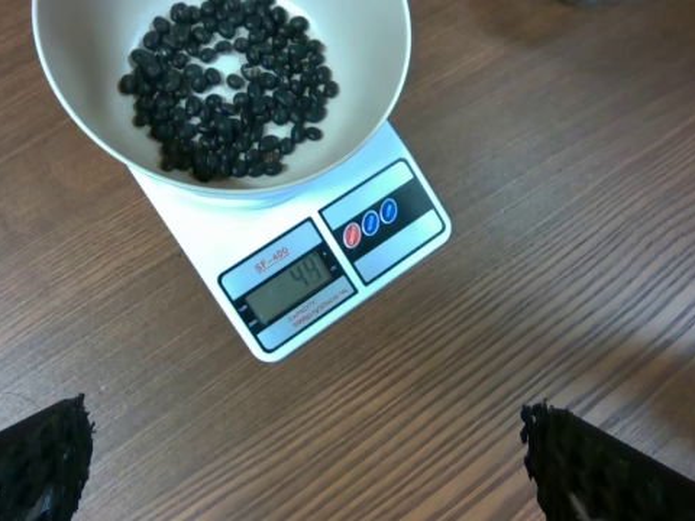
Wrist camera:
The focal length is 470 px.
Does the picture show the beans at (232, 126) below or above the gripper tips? above
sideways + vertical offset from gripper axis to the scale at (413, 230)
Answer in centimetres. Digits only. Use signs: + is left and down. -6.0, 4.2
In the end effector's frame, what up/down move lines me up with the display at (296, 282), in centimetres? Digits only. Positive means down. 6.4
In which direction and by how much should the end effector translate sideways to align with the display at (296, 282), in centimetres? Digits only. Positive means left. 1.4
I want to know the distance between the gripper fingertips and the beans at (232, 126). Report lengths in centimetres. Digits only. 20.2
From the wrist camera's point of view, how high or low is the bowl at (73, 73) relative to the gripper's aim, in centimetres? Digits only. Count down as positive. -5.6
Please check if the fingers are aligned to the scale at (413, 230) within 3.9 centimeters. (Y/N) N
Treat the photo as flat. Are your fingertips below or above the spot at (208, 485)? above
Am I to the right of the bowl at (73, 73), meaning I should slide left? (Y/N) Y
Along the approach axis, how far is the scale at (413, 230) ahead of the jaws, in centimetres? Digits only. 20.8
